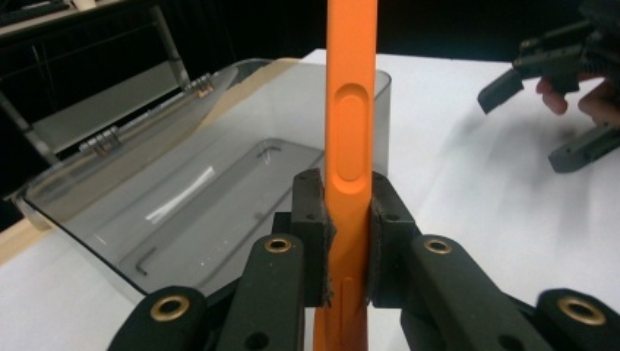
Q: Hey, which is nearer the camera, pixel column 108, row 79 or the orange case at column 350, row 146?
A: orange case at column 350, row 146
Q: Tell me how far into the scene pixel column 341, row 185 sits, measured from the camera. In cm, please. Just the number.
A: 8.5
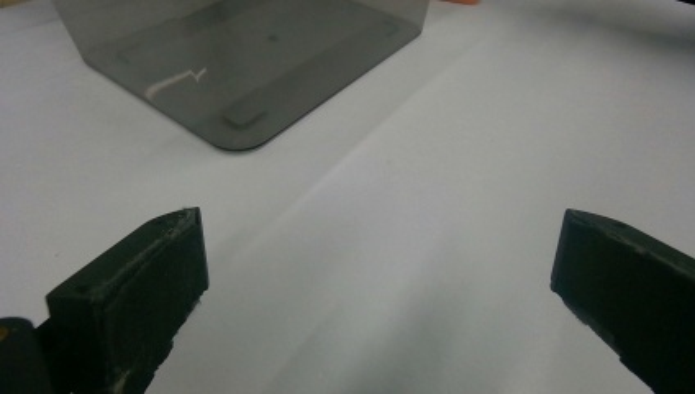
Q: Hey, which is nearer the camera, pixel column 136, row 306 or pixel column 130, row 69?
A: pixel column 136, row 306
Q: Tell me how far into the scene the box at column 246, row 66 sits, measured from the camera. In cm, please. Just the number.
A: 25.8
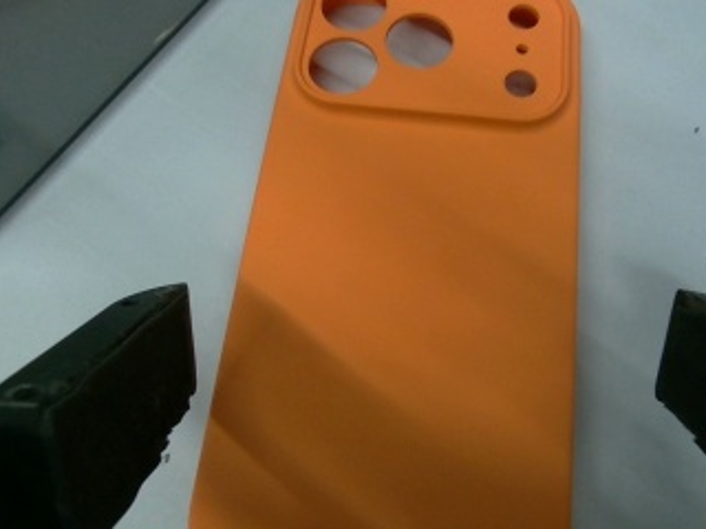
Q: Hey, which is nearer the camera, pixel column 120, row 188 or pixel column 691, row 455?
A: pixel column 691, row 455
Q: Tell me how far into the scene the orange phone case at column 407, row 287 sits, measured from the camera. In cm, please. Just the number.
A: 10.5
